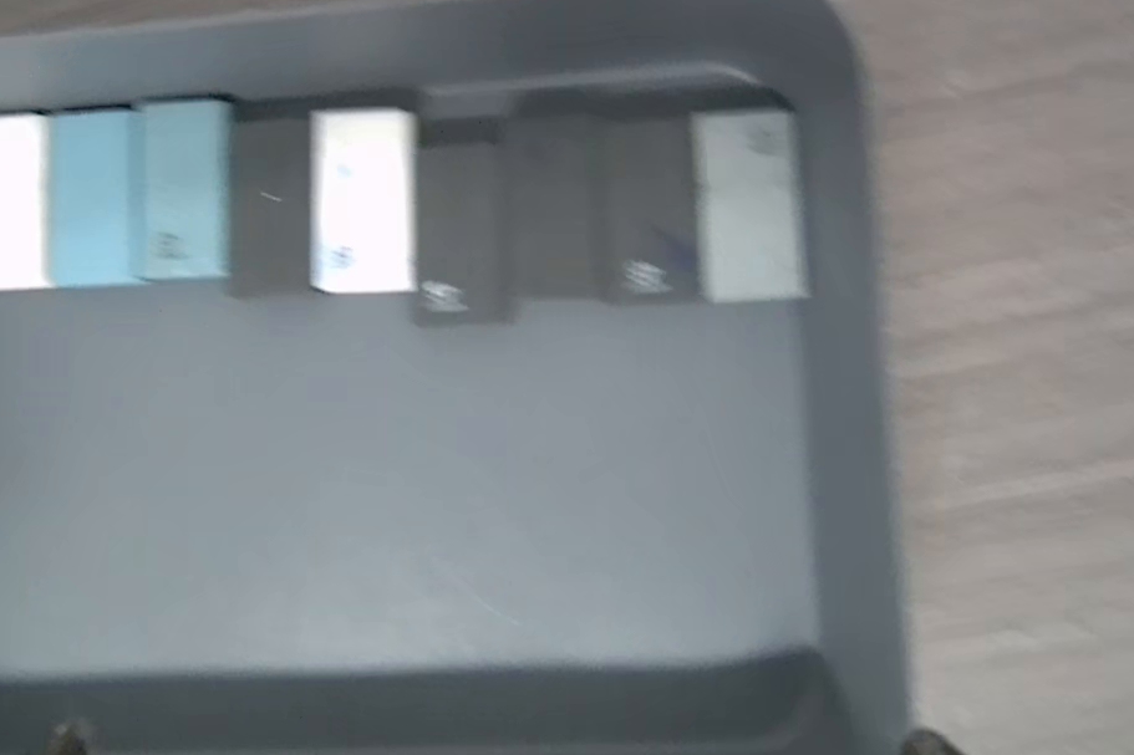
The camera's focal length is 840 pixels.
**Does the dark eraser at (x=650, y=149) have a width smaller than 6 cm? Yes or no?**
yes

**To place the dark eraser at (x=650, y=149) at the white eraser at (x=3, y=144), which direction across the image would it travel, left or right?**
left

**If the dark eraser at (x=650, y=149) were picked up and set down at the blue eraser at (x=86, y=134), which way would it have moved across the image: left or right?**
left

